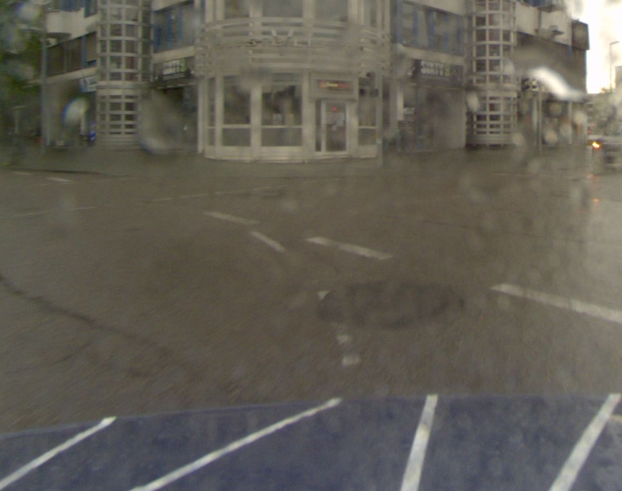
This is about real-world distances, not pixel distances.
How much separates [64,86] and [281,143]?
24.9m

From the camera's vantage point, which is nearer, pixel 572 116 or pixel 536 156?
pixel 536 156

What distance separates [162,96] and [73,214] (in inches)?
751

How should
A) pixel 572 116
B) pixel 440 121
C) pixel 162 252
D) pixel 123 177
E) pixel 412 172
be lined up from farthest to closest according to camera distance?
pixel 572 116 → pixel 440 121 → pixel 123 177 → pixel 412 172 → pixel 162 252

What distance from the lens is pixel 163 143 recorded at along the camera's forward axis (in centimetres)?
2922

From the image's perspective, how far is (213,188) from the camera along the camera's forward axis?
14395 mm

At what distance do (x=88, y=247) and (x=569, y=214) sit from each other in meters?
7.03

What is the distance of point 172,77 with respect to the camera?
26.4m

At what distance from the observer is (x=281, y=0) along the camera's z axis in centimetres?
2324

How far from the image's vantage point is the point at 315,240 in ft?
25.7

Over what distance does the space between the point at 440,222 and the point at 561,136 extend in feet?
97.6

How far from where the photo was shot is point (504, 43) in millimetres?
24606

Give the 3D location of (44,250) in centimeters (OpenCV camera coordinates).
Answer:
(-331, -4, 816)

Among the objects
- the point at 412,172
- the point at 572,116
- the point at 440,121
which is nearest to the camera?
the point at 412,172

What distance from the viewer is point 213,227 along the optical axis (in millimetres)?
9209

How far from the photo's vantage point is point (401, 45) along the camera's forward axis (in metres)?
23.0

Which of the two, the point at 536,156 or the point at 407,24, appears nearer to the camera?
the point at 536,156

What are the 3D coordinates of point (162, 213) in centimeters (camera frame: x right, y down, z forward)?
(-255, -66, 1076)

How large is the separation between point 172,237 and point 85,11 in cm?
3276

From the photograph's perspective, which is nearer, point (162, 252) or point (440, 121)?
point (162, 252)

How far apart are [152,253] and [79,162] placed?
16.7 meters

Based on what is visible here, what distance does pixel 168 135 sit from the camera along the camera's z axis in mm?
29244

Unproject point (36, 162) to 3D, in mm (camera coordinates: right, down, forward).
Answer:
(-10052, -3369, 23161)
